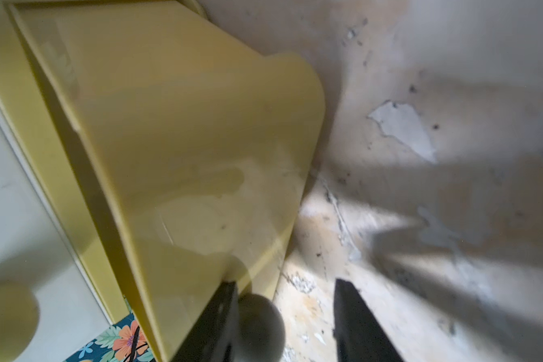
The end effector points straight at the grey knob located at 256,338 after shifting 8 millimeters left and 13 millimeters down.
